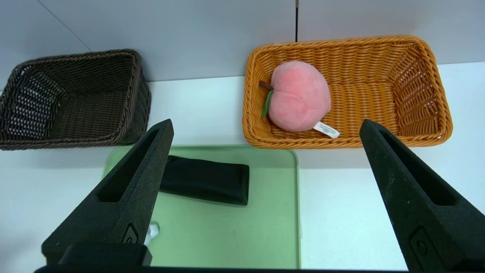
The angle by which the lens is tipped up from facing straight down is 26°.
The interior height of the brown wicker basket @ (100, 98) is 9.5 cm.
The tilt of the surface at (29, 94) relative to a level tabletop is 79°.
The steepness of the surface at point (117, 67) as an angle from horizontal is 80°.
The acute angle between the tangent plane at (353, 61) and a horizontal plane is 71°.
